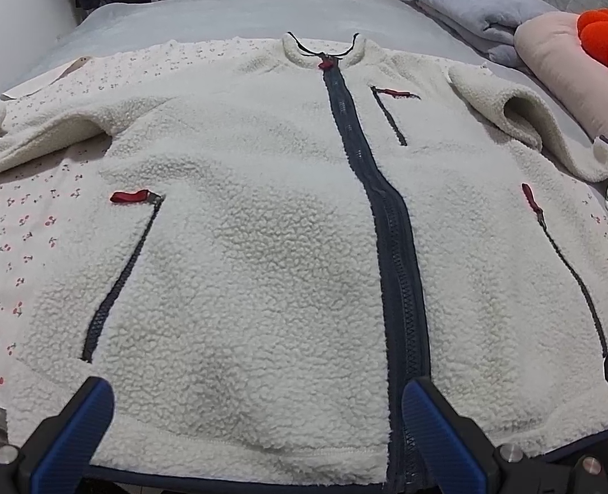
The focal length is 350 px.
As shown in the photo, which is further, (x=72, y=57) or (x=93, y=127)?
(x=72, y=57)

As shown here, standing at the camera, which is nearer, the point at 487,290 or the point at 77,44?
the point at 487,290

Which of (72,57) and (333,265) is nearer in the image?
(333,265)

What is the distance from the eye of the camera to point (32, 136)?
331mm

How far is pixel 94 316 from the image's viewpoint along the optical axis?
7.90 inches

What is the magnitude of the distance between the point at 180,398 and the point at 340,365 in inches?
3.94

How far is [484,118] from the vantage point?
436 mm

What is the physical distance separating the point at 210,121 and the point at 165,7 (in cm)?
114.2

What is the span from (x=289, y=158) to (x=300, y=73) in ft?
0.82

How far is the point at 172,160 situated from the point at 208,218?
8.9 cm

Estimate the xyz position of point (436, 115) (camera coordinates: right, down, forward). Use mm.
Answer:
(188, -184, 430)

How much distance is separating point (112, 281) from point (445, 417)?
227mm

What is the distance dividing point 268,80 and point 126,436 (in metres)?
0.48

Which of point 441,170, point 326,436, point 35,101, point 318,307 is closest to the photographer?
point 326,436

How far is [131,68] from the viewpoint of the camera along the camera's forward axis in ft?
1.84

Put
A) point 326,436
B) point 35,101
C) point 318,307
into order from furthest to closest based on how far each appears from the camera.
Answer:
point 35,101, point 318,307, point 326,436

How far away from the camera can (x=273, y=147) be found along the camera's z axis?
350 millimetres

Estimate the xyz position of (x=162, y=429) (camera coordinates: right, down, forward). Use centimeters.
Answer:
(-8.1, 10.6, 16.8)

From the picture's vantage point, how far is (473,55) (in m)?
0.75

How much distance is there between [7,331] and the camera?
204mm

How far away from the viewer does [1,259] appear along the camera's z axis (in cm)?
25.0

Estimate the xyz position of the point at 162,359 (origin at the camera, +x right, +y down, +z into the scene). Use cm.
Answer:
(-8.8, 6.9, 19.2)

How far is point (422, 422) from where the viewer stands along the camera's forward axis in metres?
0.10
